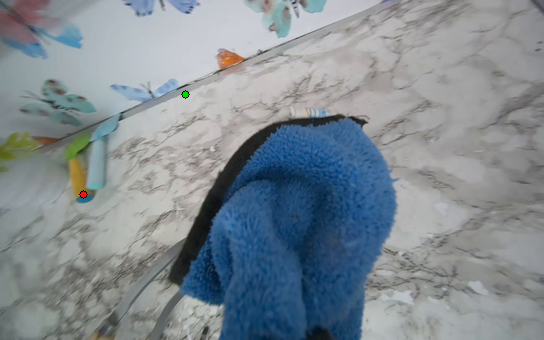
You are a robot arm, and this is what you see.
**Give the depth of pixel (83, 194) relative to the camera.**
14.6 inches.

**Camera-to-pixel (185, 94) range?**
15.9 inches.

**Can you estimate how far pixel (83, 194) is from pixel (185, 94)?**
10.6 inches.

